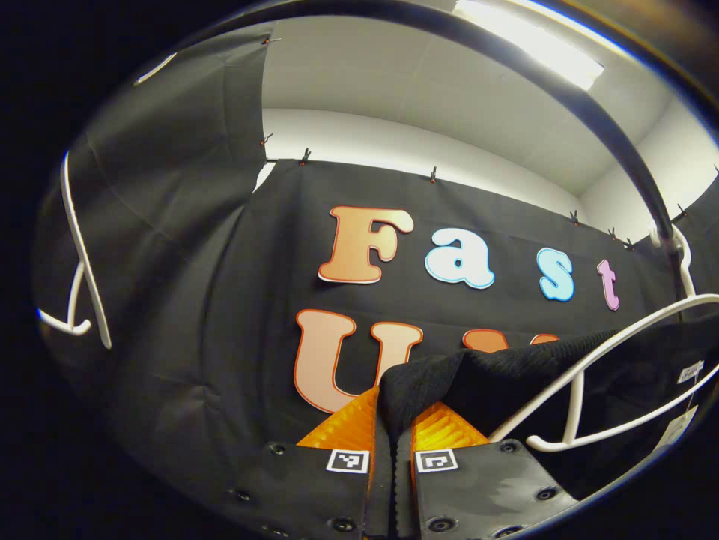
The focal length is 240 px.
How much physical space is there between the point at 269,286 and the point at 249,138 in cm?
59.8

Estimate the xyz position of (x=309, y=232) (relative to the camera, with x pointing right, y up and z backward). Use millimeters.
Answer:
(-163, 137, -753)

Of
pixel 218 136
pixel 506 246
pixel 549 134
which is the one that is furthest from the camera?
pixel 549 134

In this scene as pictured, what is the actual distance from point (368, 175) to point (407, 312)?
0.613 m

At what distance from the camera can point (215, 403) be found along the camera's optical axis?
1.565 feet

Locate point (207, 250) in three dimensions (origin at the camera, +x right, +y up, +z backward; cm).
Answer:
(-46.1, 6.8, -61.6)

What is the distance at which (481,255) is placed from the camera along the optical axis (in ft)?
2.281

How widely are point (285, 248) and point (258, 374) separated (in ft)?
1.437

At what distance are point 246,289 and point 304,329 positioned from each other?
22.3cm

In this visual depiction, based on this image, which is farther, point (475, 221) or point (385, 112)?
point (385, 112)

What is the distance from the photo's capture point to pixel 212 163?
21.45 inches

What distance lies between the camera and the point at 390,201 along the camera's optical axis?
32.00 inches

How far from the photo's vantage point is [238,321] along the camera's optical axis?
610mm

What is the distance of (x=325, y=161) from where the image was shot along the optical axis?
91.5 cm

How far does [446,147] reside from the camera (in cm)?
137.9

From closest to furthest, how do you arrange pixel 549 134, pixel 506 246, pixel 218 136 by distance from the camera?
pixel 218 136, pixel 506 246, pixel 549 134

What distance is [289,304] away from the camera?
655 mm

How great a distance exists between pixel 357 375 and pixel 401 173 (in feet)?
2.748

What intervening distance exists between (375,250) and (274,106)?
1809mm

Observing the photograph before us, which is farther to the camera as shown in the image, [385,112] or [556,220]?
[385,112]

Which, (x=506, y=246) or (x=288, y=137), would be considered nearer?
(x=506, y=246)

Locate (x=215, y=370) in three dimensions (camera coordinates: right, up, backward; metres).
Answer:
(-0.415, -0.309, -0.525)

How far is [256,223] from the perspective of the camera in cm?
75.3
